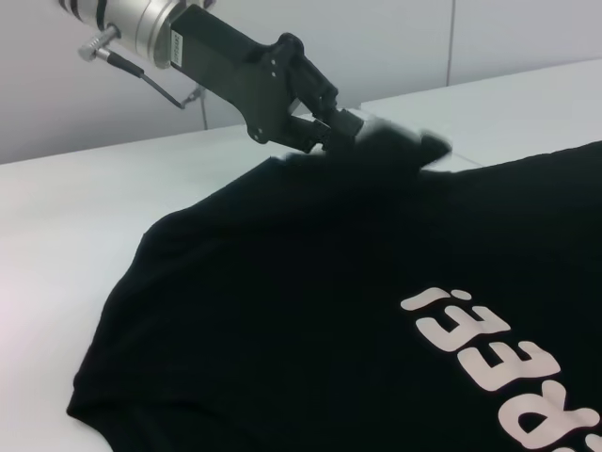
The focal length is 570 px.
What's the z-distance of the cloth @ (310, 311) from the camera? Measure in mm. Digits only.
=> 386
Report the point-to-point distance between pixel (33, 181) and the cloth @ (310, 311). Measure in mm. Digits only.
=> 410
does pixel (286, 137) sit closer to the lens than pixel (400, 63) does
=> yes
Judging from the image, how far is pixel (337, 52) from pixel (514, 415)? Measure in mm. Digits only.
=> 676
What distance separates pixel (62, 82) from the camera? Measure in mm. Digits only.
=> 748
